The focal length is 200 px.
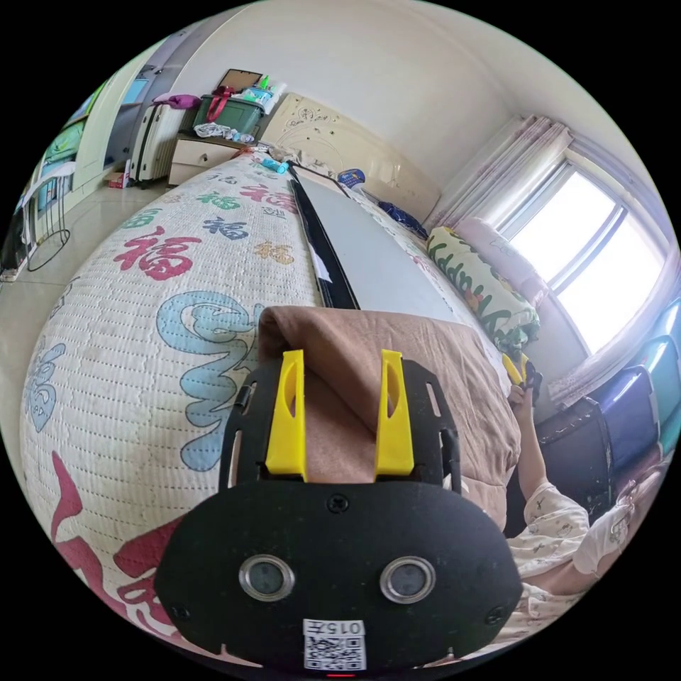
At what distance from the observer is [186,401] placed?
13.7cm

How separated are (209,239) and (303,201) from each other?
1.611 feet

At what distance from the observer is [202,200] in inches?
13.24

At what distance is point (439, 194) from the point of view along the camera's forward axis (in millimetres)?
2085

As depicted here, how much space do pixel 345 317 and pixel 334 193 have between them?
125.9 cm

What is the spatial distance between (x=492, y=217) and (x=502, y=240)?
2.595 ft

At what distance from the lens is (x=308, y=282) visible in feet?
1.099

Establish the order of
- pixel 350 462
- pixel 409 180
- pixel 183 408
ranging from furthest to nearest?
pixel 409 180 > pixel 350 462 > pixel 183 408

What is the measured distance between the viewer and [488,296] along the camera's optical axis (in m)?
1.062

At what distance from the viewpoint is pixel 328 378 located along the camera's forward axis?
0.679ft

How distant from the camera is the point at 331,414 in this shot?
201 millimetres

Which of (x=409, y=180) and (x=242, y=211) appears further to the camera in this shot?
(x=409, y=180)

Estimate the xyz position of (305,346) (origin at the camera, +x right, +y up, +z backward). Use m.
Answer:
(-0.038, 0.000, -0.199)

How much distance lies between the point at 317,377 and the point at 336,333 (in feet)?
0.171

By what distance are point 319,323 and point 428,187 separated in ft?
9.738

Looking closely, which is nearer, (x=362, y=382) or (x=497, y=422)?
(x=362, y=382)

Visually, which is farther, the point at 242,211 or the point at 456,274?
the point at 456,274

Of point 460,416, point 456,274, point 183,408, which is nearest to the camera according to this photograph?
point 183,408

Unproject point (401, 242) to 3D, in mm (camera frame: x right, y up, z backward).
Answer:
(355, 620, -1070)

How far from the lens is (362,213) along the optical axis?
1024 millimetres

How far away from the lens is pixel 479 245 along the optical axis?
4.094 feet

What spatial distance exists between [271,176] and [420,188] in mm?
2230

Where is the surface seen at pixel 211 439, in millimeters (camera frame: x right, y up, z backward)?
(-109, -77, -133)
